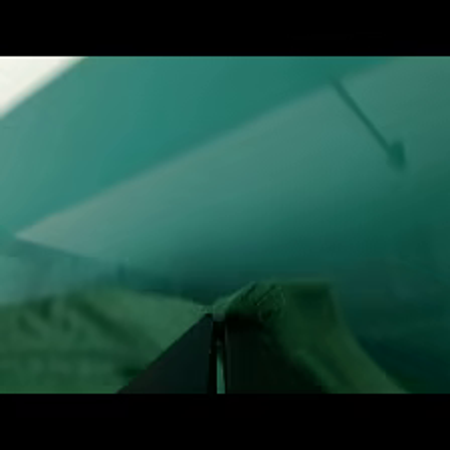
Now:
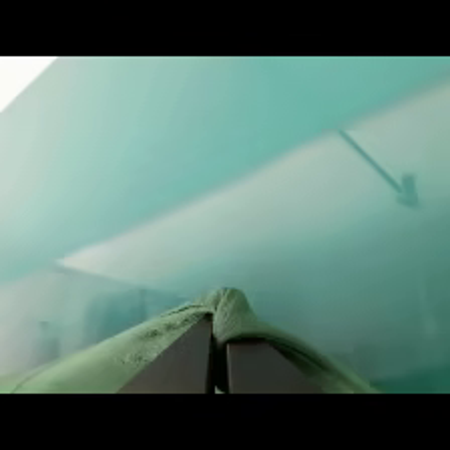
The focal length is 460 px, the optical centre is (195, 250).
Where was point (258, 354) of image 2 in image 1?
on the gripper
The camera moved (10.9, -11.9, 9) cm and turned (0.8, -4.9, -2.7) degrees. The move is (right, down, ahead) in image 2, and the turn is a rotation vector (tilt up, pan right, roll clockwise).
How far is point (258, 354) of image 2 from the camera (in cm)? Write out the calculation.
Match in image 1: it moves with the camera, so can't triangulate
Estimated depth ≈ 15.0 cm
